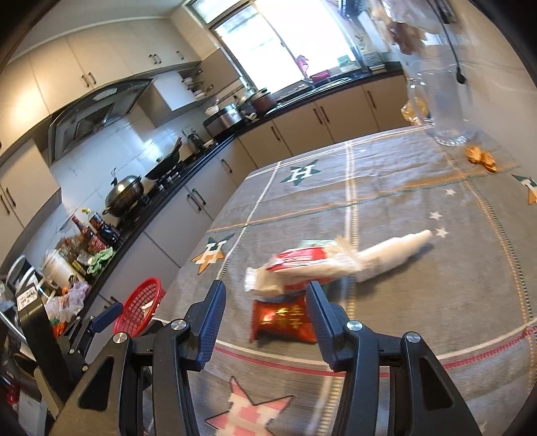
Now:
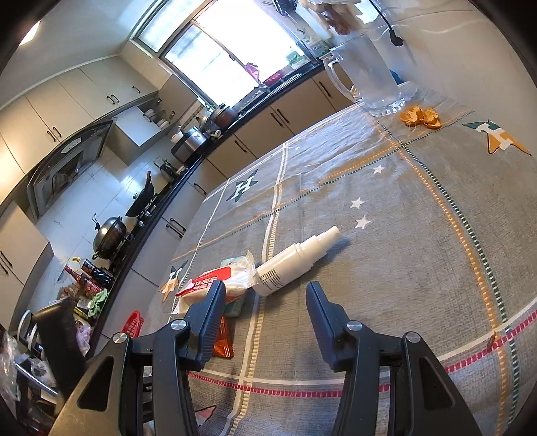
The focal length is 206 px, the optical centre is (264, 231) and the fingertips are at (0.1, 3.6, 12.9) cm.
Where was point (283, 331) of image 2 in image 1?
[379, 317]
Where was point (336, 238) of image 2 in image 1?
[426, 240]
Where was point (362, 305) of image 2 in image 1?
[448, 297]
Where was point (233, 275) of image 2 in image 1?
[330, 257]
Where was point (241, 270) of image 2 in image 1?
[335, 253]
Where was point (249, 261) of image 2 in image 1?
[342, 246]
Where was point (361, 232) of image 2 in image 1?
[442, 240]
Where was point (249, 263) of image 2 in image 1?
[344, 248]
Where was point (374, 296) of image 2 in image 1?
[456, 291]
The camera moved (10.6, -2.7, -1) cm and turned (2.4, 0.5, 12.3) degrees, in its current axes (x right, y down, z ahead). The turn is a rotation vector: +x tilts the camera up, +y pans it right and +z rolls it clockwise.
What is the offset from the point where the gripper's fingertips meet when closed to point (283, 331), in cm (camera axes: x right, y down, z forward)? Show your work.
Same point in image 1: (379, 317)
Lens distortion: too large to triangulate
Depth by eye ≈ 16.9 cm
Right of the camera ≈ 1.7 cm
Down from the camera ≈ 8.9 cm
From the fingertips = (right, down, depth) - fingertips = (1.7, 8.9, 16.9) - (0.1, 3.6, 12.9) = (1.6, 5.3, 4.0) cm
Between the fingers? no
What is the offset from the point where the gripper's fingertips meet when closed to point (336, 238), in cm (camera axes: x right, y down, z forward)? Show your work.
Same point in image 1: (426, 240)
Lens distortion: too large to triangulate
Depth by eye ≈ 18.1 cm
Right of the camera ≈ 6.6 cm
Down from the camera ≈ 0.6 cm
From the fingertips = (right, down, depth) - fingertips = (6.6, 0.6, 18.1) - (0.1, 3.6, 12.9) = (6.5, -3.0, 5.2) cm
Between the fingers? no
